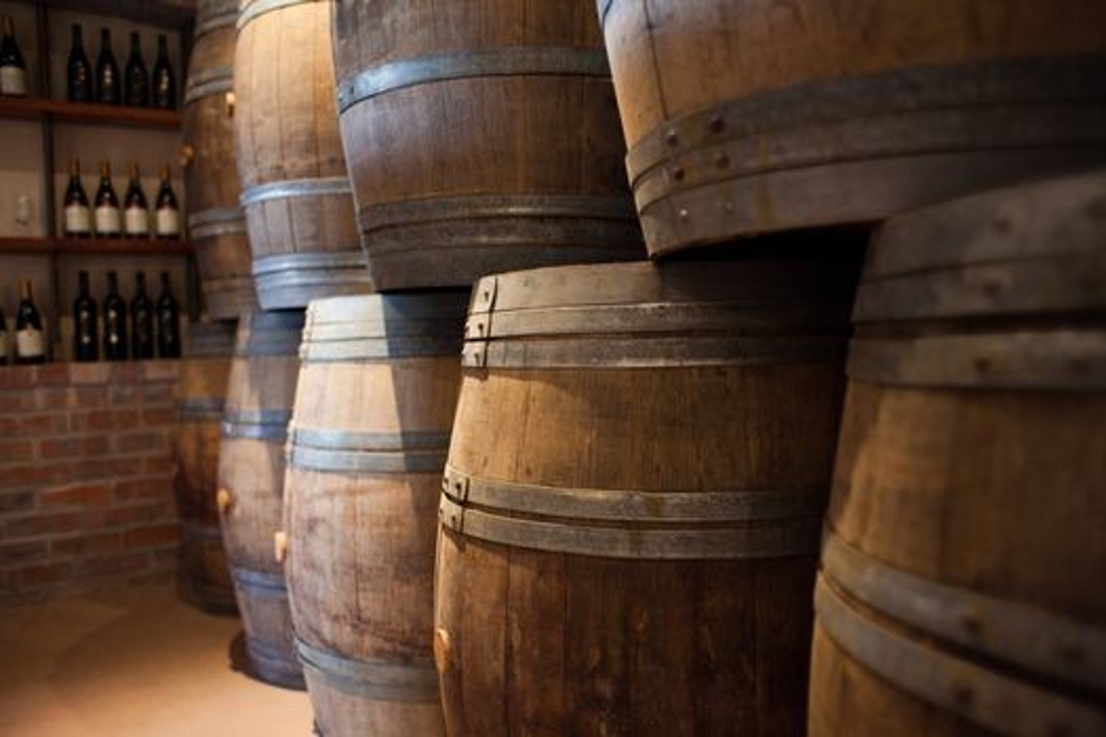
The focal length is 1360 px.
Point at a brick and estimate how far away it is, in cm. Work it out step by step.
Location: (76, 495)
Edge pixels: (41, 498), (110, 493)
Size in the image = √((110 − 41)² + (498 − 493)²) = 69 px
Physical size ≈ 23.0 cm
Depth = focal length × physical size / size in the image = 1360 × 23.0 / 69 = 453.3 cm
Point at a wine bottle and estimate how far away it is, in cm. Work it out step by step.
Location: (85, 323)
Edge pixels: (83, 272), (87, 359)
Size in the image = √((87 − 83)² + (359 − 272)²) = 87 px
Physical size ≈ 30.1 cm
Depth = focal length × physical size / size in the image = 1360 × 30.1 / 87 = 470.5 cm
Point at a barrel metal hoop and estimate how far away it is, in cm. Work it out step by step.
Location: (633, 506)
Edge pixels: (439, 510), (818, 527)
Size in the image = √((818 − 439)² + (527 − 510)²) = 379 px
Physical size ≈ 58.6 cm
Depth = focal length × physical size / size in the image = 1360 × 58.6 / 379 = 210.3 cm
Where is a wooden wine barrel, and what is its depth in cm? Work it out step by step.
Location: (260, 487)
Edge pixels: (260, 314), (260, 676)
Size in the image = 676 − 314 = 362 px
Physical size ≈ 93.4 cm
Depth = focal length × physical size / size in the image = 1360 × 93.4 / 362 = 350.9 cm
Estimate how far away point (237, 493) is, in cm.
354.7
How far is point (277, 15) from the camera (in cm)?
316.5
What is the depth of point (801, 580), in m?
2.10
